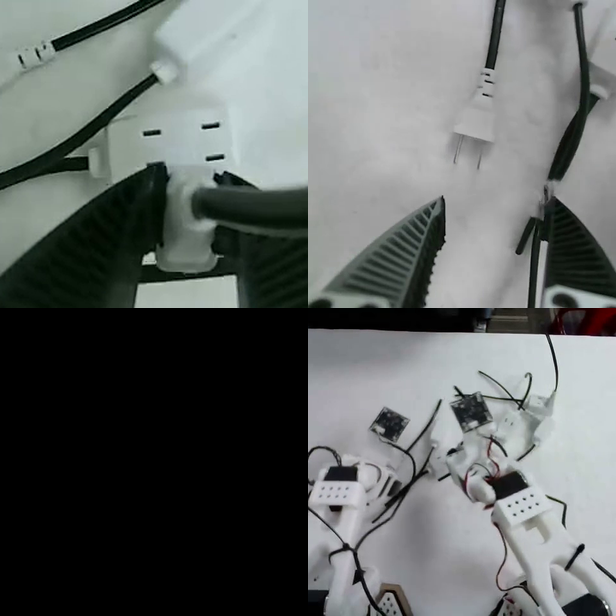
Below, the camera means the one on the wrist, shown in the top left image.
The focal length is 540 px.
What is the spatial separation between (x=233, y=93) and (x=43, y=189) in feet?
0.283

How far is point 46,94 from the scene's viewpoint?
0.777 ft

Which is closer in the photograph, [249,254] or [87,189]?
[249,254]

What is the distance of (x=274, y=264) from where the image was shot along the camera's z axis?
0.100 m

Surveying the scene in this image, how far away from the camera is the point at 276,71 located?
8.85 inches

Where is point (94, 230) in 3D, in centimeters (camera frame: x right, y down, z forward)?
(-1.2, 1.5, 11.1)

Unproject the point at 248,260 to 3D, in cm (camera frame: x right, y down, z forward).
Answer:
(1.7, 2.0, 10.2)

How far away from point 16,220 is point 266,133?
0.106m

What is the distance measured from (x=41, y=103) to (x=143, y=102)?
44 mm

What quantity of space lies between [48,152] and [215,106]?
0.230 feet

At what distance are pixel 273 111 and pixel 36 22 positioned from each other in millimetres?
112

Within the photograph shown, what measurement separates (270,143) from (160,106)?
1.88 inches

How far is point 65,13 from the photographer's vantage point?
0.244 m

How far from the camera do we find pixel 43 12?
24.6 centimetres

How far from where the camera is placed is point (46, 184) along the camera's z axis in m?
0.228

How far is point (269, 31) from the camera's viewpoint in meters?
0.228

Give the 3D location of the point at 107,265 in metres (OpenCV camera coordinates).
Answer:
(-0.008, 0.020, 0.102)

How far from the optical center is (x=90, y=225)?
0.370ft

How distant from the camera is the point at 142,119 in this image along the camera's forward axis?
0.223 m

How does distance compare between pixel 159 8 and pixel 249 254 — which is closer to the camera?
pixel 249 254

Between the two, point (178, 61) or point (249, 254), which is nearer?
point (249, 254)
